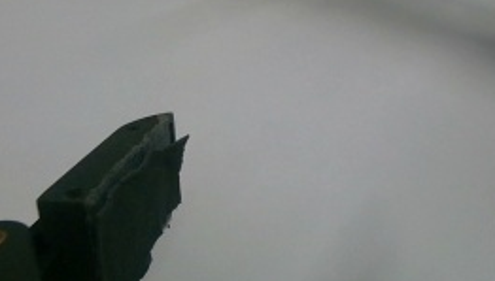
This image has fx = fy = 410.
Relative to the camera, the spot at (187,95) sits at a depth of 10.3 inches.
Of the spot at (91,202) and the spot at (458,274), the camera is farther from the spot at (458,274).
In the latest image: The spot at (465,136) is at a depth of 9.8 inches.
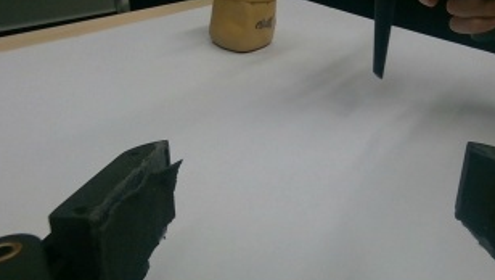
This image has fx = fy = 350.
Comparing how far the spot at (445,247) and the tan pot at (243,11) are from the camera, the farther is the tan pot at (243,11).
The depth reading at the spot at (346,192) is 9.5 inches.
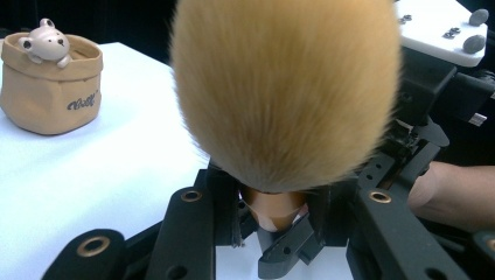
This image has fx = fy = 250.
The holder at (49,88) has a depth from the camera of 8.8 inches.
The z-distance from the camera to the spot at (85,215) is 7.8 inches.
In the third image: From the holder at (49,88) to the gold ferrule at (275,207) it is 9.5 inches.
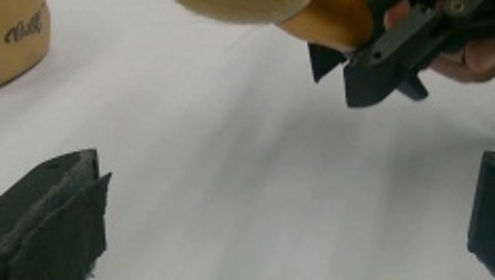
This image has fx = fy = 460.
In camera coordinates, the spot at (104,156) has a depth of 10.1 inches.
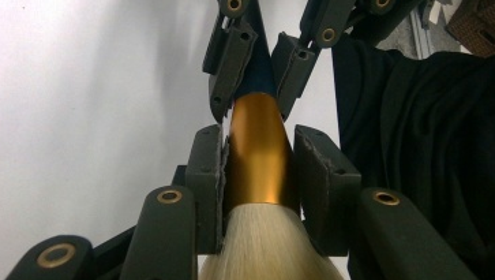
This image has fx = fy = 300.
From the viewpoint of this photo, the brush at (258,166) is 3.1 inches away.
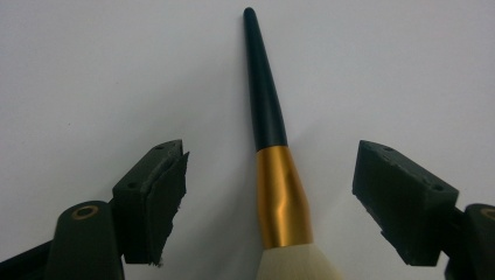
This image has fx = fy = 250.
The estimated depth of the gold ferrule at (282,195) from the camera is 4.6 inches.
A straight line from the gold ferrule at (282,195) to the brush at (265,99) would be 2.1 inches long.
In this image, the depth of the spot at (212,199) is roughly 5.4 inches.
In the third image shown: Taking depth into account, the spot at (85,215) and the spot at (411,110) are 9.4 inches apart.
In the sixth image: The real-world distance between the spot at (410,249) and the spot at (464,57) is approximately 6.6 inches.
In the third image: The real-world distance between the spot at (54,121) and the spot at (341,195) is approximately 10.7 inches.
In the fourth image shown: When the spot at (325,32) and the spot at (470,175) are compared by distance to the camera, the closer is the spot at (325,32).
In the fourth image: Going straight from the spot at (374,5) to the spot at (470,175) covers 7.0 inches.
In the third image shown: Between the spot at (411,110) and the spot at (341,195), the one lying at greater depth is the spot at (411,110).
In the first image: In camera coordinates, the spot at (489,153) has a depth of 9.4 inches.
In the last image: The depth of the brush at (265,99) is 5.5 inches.
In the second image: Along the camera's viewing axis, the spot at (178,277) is 7.3 inches out.
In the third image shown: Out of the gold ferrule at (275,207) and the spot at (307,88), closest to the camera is the spot at (307,88).
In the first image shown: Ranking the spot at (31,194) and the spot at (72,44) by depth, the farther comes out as the spot at (72,44).
